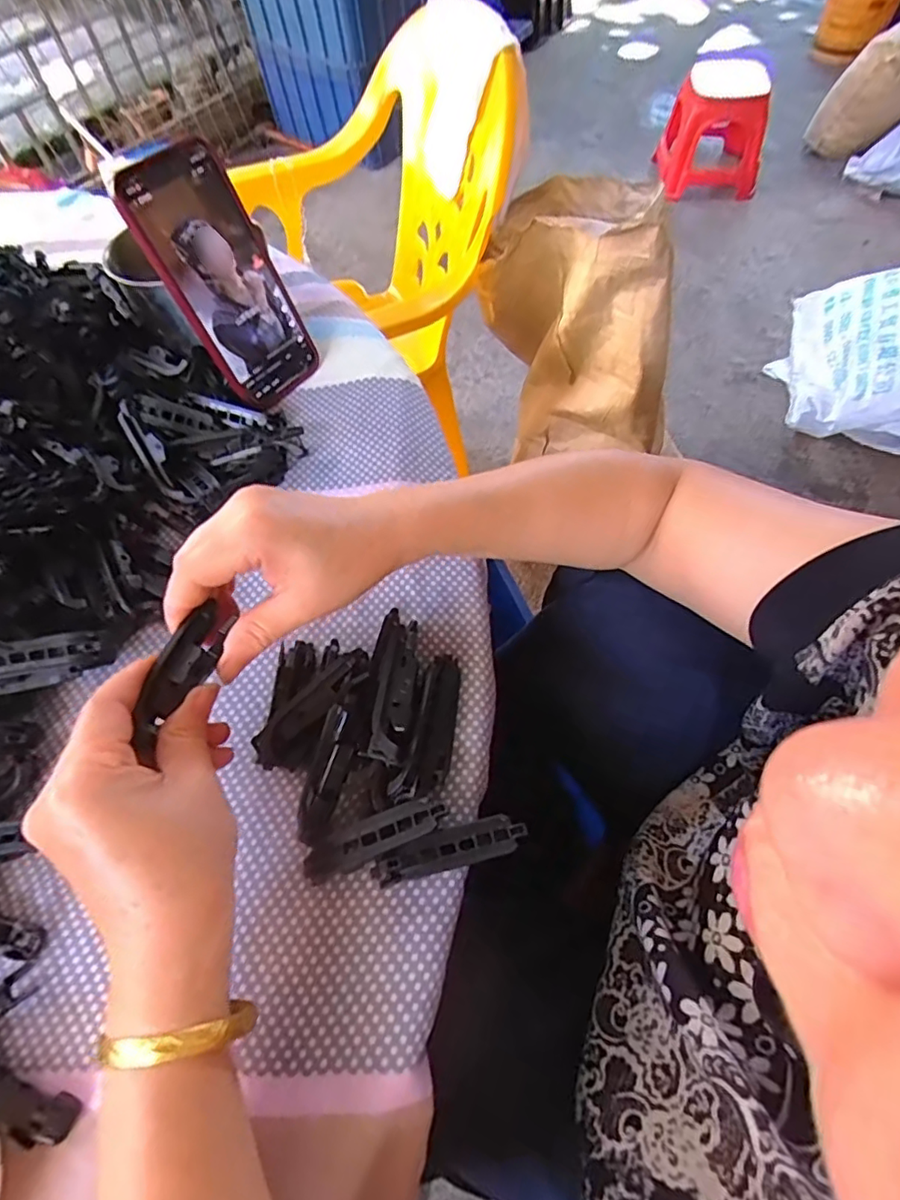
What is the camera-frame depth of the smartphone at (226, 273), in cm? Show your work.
Edges: (146, 155), (289, 395)
Physical size across the view ≈ 19.5 cm
Apparent size = √((289 - 146)² + (395 - 155)²) = 279 px
Focal length ≈ 570 px
Distance from the camera = focal length · physical size / apparent size = 570 · 19.5 / 279 = 39.8 cm
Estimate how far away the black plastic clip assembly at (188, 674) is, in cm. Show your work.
Edges: (228, 593), (133, 751)
Physical size across the view ≈ 8.5 cm
Apparent size = √((228 - 133)² + (751 - 593)²) = 184 px
Distance from the camera = focal length · physical size / apparent size = 570 · 8.5 / 184 = 26.3 cm
